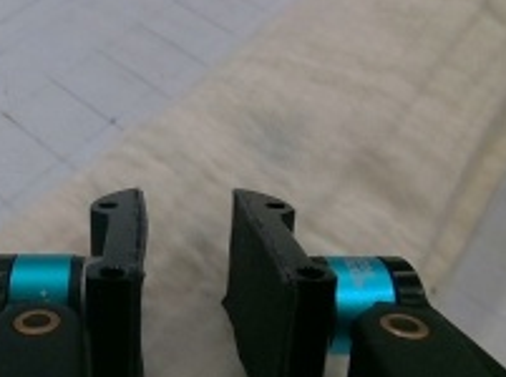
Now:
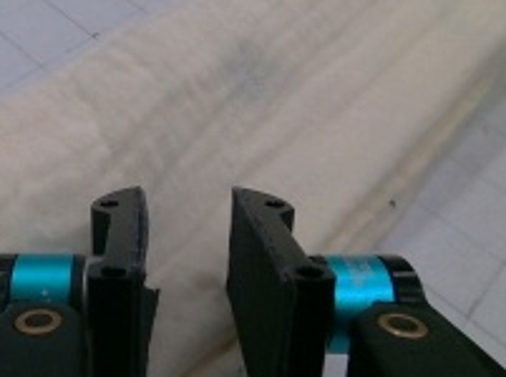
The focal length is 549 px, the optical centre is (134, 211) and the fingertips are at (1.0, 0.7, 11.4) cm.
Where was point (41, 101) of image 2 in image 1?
[63, 208]
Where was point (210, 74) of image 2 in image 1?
[230, 156]
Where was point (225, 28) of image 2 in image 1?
[242, 108]
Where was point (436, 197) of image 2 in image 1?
[472, 278]
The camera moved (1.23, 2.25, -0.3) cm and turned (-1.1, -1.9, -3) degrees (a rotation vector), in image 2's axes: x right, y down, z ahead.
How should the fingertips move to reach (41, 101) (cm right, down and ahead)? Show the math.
Same point in image 1: (63, 208)
Lens distortion: small
With the camera's turn undone = (63, 208) rotated by (1.1, 1.9, 3) degrees = (82, 194)
Disparity in y = 194 - 101 = 93 px
Pixels from centre = 194 - 211 = -17 px
Depth = (focal length × move down - pixels from centre × move ahead) / disparity = (549 × 2.25 - (-17) × (-0.3)) / 93 = (1235.25 - 5.1) / 93 = 1230.15 / 93 = 13.2 cm
Right of the camera = (x - centre x) × depth / focal length = (41 - 134) × 13.2 / 549 = -2.2 cm
Down from the camera = (y - centre y) × depth / focal length = (101 - 211) × 13.2 / 549 = -2.6 cm
Offset = (right, down, depth) - fingertips = (-2.2, -2.6, 13.2) - (1.0, 0.7, 11.4) = (-3.2, -3.3, 1.8) cm
Would the fingertips close on that exact spot? no
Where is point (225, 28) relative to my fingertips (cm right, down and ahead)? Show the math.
Same point in image 1: (242, 108)
Lens distortion: small
With the camera's turn undone = (242, 108) rotated by (1.1, 1.9, 3) degrees = (267, 103)
Disparity in y = 103 - 28 = 75 px
Pixels from centre = 103 - 211 = -108 px
Depth = (focal length × move down - pixels from centre × move ahead) / disparity = (549 × 2.25 - (-108) × (-0.3)) / 75 = (1235.25 - 32.4) / 75 = 1202.85 / 75 = 16.0 cm
Right of the camera = (x - centre x) × depth / focal length = (225 - 134) × 16.0 / 549 = 2.7 cm
Down from the camera = (y - centre y) × depth / focal length = (28 - 211) × 16.0 / 549 = -5.3 cm
Offset = (right, down, depth) - fingertips = (2.7, -5.3, 16.0) - (1.0, 0.7, 11.4) = (1.7, -6.0, 4.6) cm
Would the fingertips close on that exact spot? no
